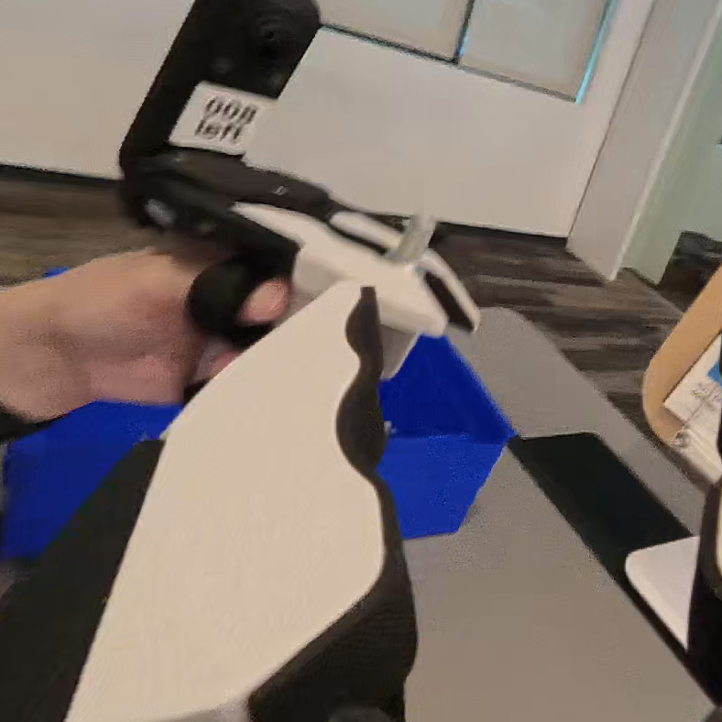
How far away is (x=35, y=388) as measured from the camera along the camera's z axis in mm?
358

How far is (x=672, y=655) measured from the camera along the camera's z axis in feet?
1.65

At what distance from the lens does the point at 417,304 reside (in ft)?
0.85

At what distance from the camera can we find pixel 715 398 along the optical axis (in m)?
0.48

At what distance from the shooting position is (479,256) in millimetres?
3404

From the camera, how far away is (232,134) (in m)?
0.35

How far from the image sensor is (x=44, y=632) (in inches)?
3.14

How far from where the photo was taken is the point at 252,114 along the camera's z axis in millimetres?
346
